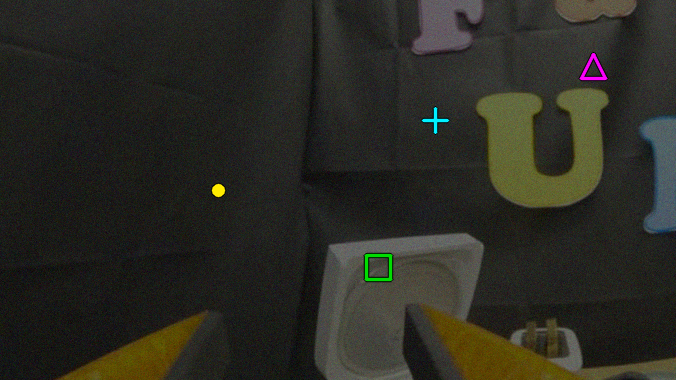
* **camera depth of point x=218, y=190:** 102.2 cm
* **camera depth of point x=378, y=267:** 52.0 cm
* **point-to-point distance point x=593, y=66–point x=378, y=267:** 86.0 cm
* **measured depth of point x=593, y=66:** 88.4 cm
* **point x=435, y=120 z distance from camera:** 111.1 cm
